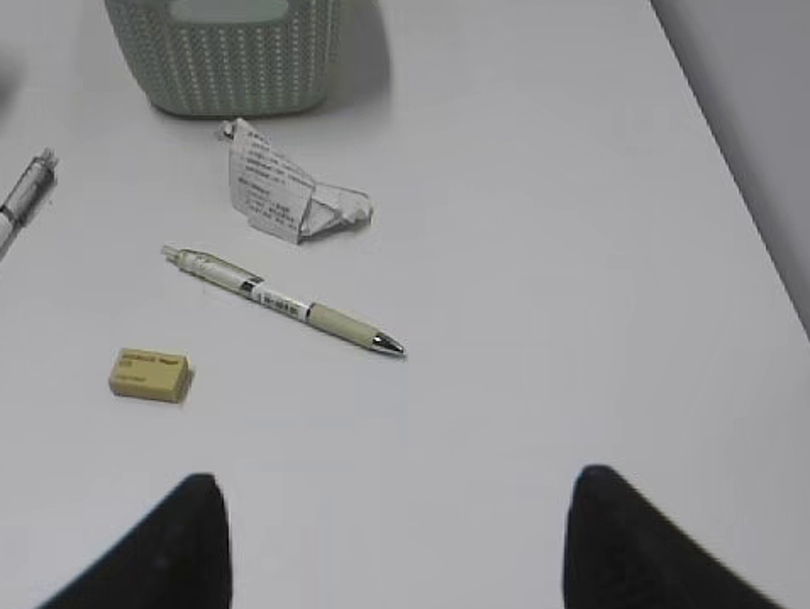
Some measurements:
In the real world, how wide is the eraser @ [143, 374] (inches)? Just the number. 0.9
